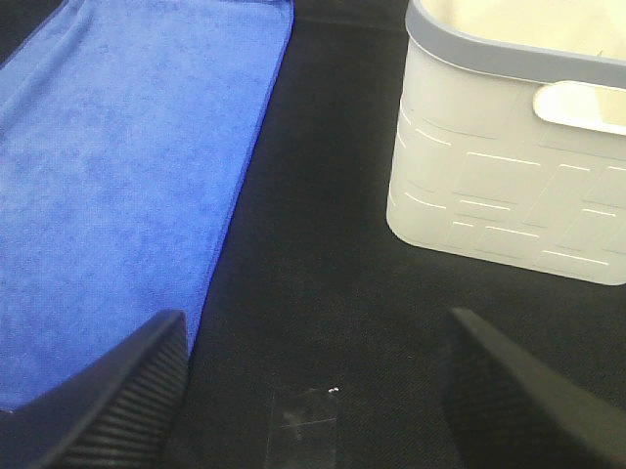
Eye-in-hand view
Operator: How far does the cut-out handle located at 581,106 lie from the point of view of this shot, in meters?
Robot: The depth is 0.27 m.
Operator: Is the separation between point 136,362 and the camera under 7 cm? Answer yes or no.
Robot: No
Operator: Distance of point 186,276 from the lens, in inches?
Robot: Roughly 15 in.
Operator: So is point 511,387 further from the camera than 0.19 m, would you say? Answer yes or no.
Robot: No
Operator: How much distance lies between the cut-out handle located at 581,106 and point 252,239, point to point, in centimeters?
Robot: Somewhere around 25 cm.
